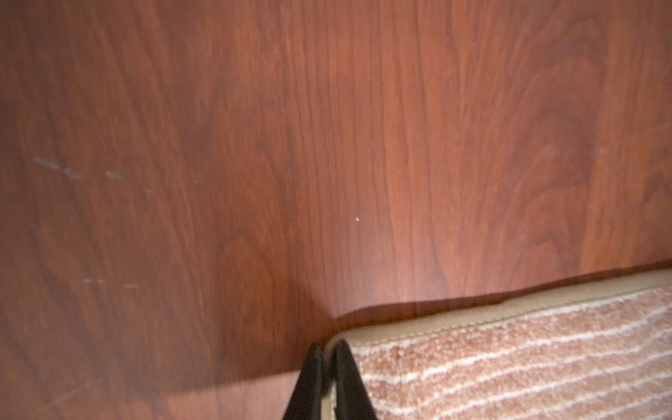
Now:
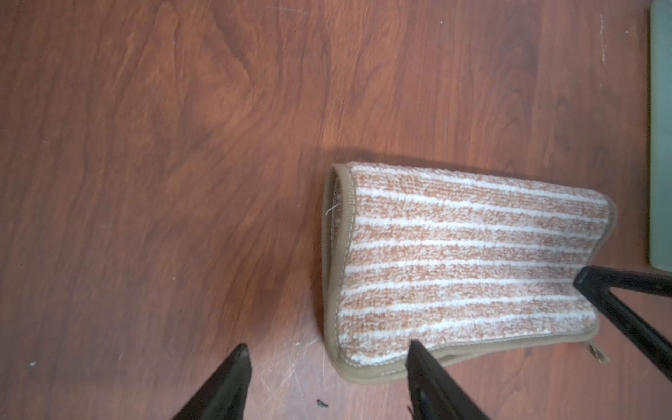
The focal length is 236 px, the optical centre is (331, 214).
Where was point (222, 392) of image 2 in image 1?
on the gripper
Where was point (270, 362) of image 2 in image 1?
out of view
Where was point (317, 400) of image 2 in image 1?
out of view
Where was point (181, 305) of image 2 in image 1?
out of view
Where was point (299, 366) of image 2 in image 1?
out of view
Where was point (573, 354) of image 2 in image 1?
out of view
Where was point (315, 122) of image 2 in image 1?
out of view
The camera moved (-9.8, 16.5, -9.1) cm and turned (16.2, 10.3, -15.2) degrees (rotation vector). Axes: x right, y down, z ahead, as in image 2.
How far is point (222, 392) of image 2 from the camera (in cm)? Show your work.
Same point in image 1: it moves with the camera, so can't triangulate
Estimated depth ≈ 6.4 cm
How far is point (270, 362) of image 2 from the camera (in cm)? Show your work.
Same point in image 1: out of view, so can't triangulate
Estimated depth ≈ 12.7 cm
